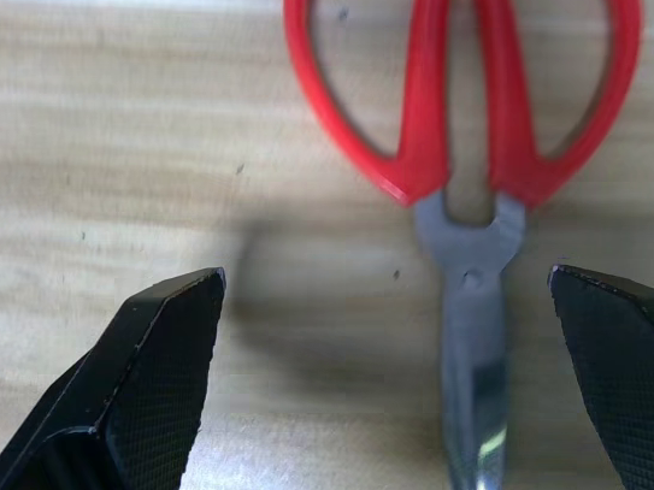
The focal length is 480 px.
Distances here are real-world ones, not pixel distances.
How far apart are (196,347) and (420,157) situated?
0.062 meters

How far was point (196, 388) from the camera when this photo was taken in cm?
8.6

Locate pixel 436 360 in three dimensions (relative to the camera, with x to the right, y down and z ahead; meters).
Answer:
(0.025, 0.027, 0.109)

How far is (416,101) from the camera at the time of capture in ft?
0.355

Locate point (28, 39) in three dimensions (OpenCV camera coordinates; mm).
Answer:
(-76, -53, 123)

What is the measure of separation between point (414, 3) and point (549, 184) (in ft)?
0.176

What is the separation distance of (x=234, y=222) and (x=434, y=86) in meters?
0.057

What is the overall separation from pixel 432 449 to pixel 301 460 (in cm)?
3.0

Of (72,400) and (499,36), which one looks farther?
(499,36)

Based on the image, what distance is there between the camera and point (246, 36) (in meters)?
0.120

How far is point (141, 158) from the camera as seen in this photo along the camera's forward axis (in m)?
0.118

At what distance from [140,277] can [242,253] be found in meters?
0.025

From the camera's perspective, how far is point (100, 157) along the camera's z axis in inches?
4.67

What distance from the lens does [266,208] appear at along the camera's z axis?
11.6 cm

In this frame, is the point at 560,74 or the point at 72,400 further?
the point at 560,74

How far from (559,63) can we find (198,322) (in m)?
0.102

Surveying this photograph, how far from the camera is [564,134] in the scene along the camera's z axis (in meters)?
0.111

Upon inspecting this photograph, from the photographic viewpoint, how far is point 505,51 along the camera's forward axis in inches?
4.26

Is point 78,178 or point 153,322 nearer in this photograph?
point 153,322

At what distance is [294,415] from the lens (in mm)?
108

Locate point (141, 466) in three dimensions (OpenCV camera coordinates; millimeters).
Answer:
(-26, 31, 66)
